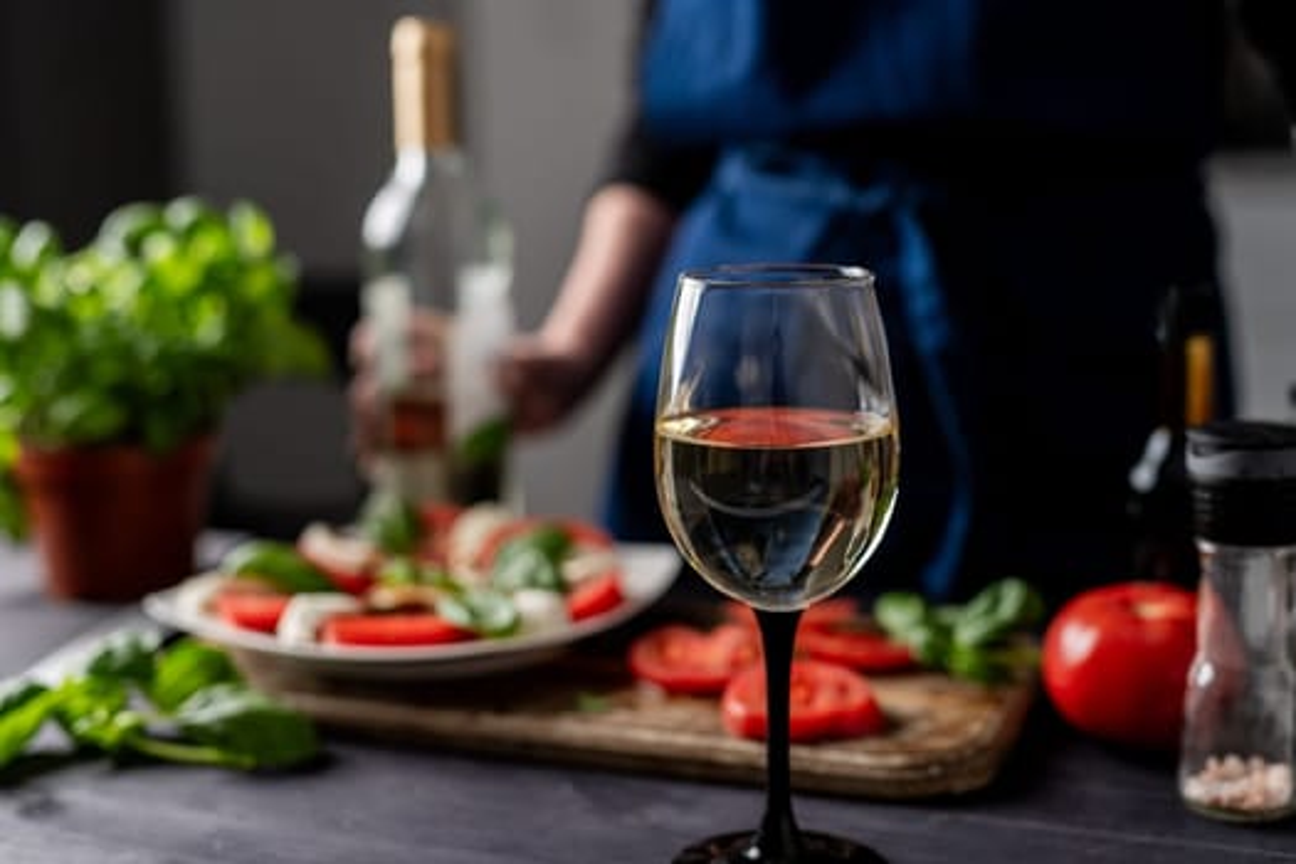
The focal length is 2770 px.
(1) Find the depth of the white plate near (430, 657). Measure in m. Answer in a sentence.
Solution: From the viewpoint of this photo, the white plate near (430, 657) is 1.4 m away.
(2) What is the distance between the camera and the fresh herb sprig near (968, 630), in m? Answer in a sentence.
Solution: Measured from the camera, the fresh herb sprig near (968, 630) is 1.4 m away.
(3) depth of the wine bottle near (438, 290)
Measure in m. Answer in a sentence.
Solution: From the lens, the wine bottle near (438, 290) is about 1.8 m away.
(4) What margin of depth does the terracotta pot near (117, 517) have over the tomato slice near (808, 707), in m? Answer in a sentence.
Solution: Compared with the tomato slice near (808, 707), the terracotta pot near (117, 517) is farther from the lens by 0.3 m.
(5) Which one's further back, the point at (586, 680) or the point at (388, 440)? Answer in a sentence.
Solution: Of the point at (586, 680) and the point at (388, 440), the more remote from the camera is the point at (388, 440).
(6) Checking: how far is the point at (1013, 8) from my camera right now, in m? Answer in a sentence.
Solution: The point at (1013, 8) has a depth from the camera of 1.7 m.
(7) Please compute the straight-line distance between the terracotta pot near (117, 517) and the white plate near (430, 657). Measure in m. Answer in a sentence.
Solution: The Euclidean distance from the terracotta pot near (117, 517) to the white plate near (430, 657) measures 0.3 m.
